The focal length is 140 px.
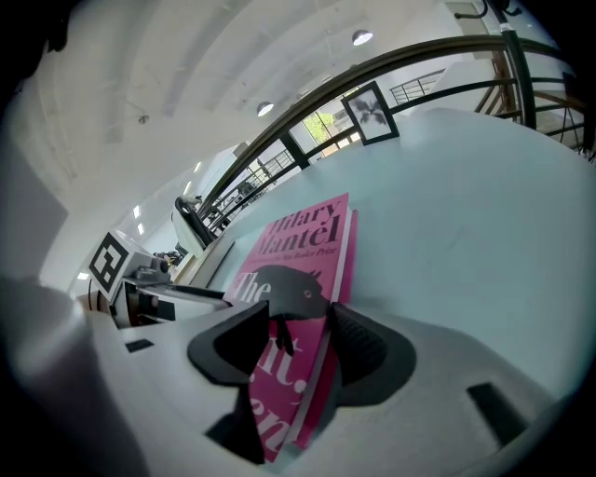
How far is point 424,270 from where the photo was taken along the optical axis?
0.085 m

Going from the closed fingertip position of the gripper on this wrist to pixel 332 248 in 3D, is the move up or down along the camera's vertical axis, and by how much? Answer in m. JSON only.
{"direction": "up", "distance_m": 0.040}

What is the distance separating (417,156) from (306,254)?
0.824 ft

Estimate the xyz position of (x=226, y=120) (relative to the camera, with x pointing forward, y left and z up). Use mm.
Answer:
(3680, 2529, 3829)

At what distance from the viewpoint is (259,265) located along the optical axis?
0.143 m

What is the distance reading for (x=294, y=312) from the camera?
98mm

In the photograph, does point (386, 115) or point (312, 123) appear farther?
point (312, 123)

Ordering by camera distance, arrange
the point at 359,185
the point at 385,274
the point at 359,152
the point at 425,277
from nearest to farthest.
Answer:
the point at 425,277 < the point at 385,274 < the point at 359,185 < the point at 359,152

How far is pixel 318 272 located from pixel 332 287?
0.056 ft

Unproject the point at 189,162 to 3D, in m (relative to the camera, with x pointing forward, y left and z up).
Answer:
(2.698, 2.751, 1.730)

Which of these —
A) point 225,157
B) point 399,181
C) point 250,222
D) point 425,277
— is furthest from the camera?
point 225,157

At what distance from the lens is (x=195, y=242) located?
0.901 m

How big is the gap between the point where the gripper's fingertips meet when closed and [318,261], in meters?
0.037

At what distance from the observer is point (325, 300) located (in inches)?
3.67

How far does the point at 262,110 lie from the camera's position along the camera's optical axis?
9.813 ft

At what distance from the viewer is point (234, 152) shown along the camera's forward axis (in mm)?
4863

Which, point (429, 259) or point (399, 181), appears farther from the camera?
point (399, 181)

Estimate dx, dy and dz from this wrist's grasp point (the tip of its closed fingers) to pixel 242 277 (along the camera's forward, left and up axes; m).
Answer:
(0.038, 0.058, 0.003)

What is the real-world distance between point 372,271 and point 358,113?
41.3cm

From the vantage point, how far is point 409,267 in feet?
0.309

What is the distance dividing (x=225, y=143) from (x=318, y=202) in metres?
5.013

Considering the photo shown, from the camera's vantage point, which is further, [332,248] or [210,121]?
[210,121]

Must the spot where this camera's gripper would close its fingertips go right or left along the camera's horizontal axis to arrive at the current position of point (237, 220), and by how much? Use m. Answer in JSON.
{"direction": "left", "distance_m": 0.355}

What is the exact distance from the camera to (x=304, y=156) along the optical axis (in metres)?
0.684

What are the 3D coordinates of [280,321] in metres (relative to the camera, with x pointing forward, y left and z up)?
(0.097, 0.015, -0.070)

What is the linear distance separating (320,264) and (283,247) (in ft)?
0.155

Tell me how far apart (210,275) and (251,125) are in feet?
20.990
